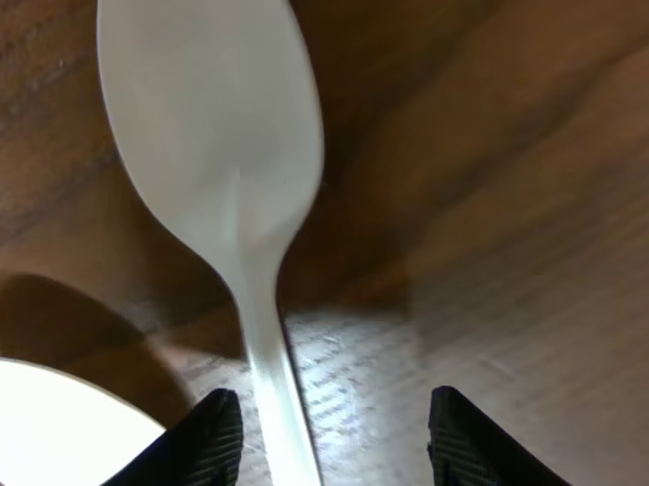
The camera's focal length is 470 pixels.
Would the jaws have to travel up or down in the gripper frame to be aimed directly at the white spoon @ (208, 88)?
Up

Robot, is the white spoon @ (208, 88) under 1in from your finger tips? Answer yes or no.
No

